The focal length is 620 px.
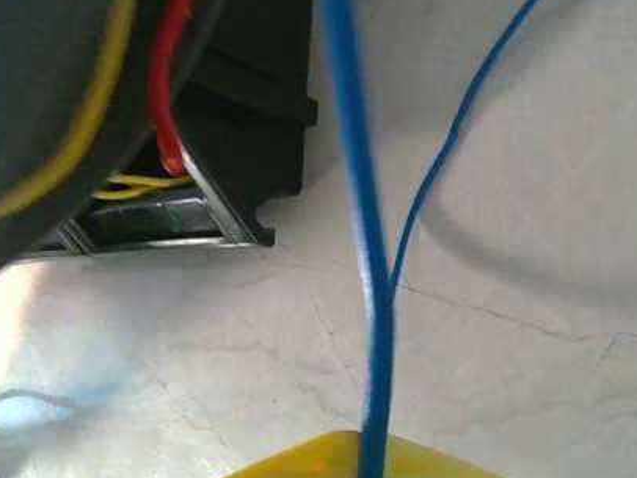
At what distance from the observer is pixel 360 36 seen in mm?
244

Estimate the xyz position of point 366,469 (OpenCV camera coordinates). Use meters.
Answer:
(0.006, 0.029, 0.077)

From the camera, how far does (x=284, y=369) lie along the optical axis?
0.807 feet

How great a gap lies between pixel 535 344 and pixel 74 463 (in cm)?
27.6

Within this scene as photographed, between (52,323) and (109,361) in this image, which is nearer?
(109,361)

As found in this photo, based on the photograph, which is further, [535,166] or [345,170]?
[345,170]

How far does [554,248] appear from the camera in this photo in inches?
7.00

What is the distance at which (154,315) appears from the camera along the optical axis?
0.313m

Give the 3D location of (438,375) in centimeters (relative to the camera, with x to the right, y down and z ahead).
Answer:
(3.9, 4.4, 19.9)

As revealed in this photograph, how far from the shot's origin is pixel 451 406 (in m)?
0.194

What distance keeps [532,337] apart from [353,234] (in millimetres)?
78

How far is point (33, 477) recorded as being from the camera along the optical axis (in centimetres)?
37.6

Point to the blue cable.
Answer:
[345, 123]

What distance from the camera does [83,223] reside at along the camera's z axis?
0.932 ft

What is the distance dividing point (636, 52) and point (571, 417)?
0.105 metres

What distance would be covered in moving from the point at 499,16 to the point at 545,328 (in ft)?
0.340

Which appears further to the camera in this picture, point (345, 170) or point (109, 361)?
point (109, 361)

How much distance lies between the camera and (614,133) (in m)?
0.170
